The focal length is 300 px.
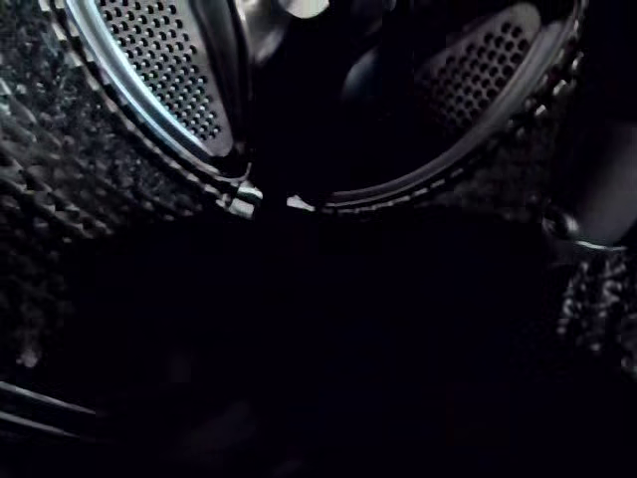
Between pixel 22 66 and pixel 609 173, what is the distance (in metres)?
0.456

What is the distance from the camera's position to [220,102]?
0.109 meters

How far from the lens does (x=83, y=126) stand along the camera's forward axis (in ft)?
1.126

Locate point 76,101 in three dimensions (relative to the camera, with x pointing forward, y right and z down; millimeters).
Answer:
(337, -282, -164)

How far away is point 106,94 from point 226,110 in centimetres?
35.9

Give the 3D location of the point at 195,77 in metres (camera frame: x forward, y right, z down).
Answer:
(0.110, -0.048, -0.062)

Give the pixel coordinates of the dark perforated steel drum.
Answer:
(160, 81)

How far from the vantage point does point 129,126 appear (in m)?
0.367

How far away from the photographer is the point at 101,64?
32.6 cm

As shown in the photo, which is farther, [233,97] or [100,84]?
[100,84]

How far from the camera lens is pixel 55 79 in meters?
0.316

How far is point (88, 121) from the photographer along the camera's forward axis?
1.143ft

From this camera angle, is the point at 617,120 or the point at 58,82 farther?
the point at 58,82

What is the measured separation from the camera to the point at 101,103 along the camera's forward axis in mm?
355

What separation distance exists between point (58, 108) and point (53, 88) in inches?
0.79

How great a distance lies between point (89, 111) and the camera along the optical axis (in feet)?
1.142

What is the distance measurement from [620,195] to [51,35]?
45.8cm
